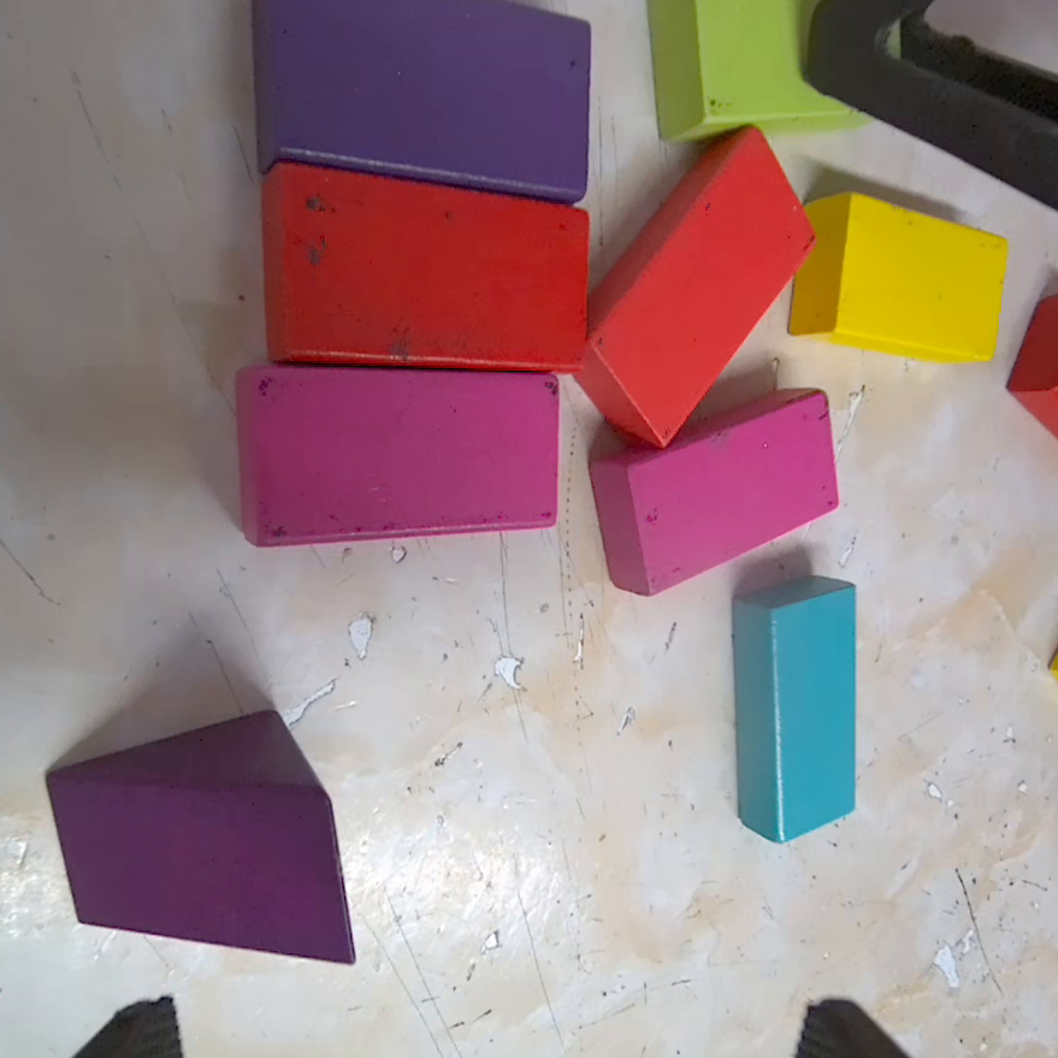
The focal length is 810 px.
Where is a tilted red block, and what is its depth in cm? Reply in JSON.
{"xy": [695, 277], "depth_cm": 17.0}
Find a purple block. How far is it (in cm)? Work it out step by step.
Position in the image: (421, 65)
Endpoints: (253, 55), (589, 93)
Span in pixels = √((589 − 253)² + (93 − 55)²) = 338 px
Actual span ≈ 6.2 cm
Distance = focal length × actual span / span in pixels = 810 × 6.2 / 338 = 14.9 cm
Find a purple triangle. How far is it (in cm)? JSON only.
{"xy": [201, 841], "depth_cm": 13.3}
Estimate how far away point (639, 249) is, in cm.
17.1
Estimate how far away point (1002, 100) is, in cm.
15.2
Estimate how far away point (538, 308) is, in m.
0.157
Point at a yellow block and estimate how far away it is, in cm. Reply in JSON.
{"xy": [897, 277], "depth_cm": 19.6}
